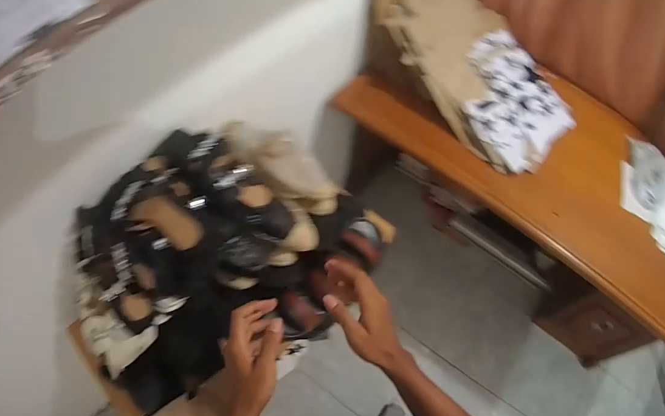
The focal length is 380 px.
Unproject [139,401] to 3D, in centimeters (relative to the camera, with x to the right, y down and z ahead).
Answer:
(-37.3, 41.1, 61.7)

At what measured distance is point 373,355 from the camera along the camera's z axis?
0.430 m

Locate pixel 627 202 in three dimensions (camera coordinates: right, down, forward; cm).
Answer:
(92.5, 2.3, 90.2)

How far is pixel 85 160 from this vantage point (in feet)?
1.960

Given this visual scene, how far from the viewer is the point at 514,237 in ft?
5.082

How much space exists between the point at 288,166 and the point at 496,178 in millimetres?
592

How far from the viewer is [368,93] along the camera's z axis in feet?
3.639

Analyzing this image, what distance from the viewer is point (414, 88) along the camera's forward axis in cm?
102.7

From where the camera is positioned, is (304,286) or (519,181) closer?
(304,286)

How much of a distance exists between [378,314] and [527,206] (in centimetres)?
71.8

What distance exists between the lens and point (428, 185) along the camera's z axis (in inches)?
67.27

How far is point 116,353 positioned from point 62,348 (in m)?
0.285

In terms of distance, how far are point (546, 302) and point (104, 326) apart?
1581 mm

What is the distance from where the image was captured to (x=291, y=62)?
0.901 m

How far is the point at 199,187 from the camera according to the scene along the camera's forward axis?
0.630m

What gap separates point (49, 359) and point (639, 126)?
82.68 inches

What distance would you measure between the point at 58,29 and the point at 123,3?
46 millimetres

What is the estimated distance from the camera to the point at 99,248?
620mm

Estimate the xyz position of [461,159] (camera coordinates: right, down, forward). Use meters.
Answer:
(0.359, -0.126, 0.995)
